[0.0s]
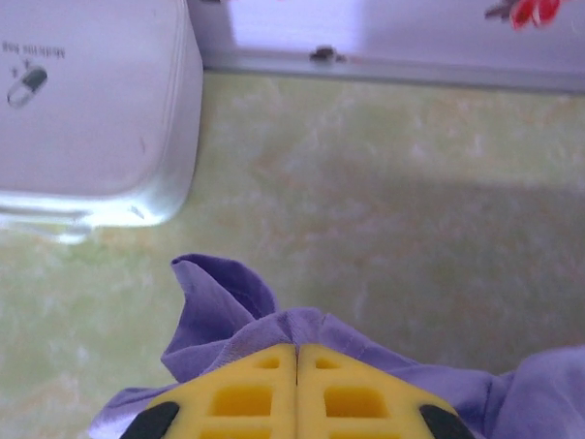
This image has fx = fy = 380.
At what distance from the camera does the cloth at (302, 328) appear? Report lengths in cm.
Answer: Estimated at 10.0 centimetres.
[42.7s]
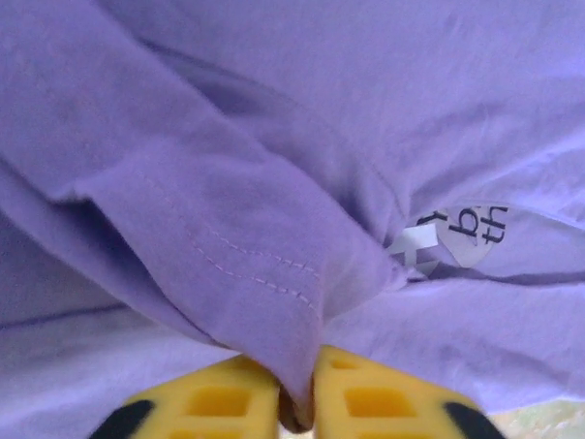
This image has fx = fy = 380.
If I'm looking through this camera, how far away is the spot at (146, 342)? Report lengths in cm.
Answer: It's 11.4 centimetres away.
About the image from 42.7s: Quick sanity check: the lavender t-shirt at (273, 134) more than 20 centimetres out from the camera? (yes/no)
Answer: no
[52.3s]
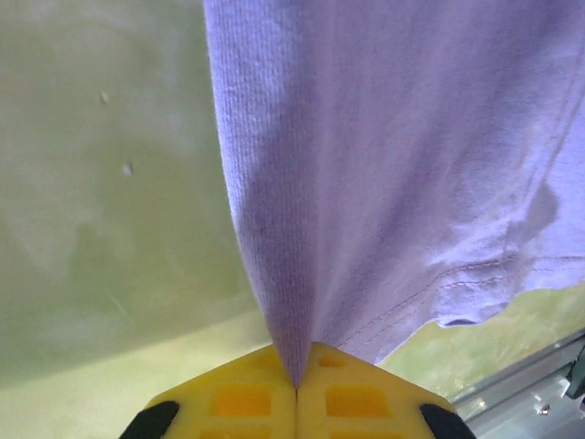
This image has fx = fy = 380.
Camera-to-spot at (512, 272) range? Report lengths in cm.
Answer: Estimated at 15.3 centimetres.
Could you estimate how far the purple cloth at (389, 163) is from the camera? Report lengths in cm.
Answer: It's roughly 10.0 centimetres from the lens.
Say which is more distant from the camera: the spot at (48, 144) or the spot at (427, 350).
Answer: The spot at (427, 350) is the farther one.
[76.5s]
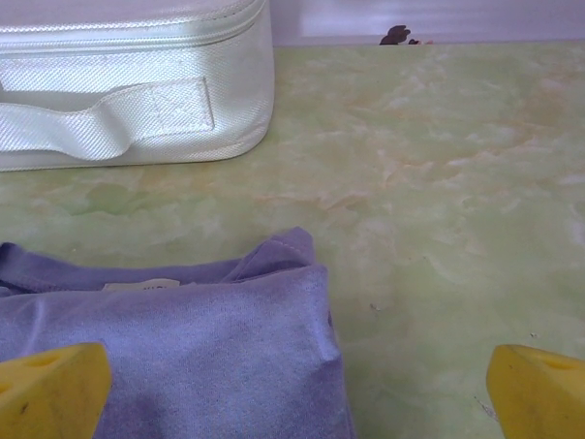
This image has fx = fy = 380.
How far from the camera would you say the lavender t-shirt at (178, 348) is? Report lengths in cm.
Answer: Approximately 13.1 centimetres.
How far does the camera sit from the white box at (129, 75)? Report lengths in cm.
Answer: The white box at (129, 75) sits about 20.3 centimetres away.
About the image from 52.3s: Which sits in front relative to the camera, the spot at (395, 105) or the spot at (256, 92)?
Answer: It looks like the spot at (256, 92) is nearer.
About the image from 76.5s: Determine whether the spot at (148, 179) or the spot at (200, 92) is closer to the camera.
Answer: The spot at (200, 92) is in front.
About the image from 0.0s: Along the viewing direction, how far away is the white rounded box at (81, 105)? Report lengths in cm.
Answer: Depth: 32.1 centimetres.
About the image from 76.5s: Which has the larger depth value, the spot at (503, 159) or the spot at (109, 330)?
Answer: The more distant is the spot at (503, 159).
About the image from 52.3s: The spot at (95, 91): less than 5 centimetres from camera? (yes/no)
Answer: no
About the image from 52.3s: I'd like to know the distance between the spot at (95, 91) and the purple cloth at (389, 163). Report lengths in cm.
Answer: My estimate is 6.9 centimetres.
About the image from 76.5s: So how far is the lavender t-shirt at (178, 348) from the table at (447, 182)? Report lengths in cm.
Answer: Straight line: 19.2 centimetres.
